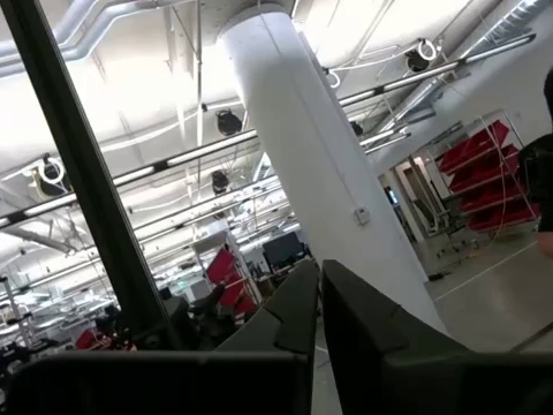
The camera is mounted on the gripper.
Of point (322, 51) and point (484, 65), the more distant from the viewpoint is point (484, 65).
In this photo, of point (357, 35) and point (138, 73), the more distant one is point (357, 35).
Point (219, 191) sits 5.02 meters from the camera.
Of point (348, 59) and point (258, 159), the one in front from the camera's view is point (348, 59).
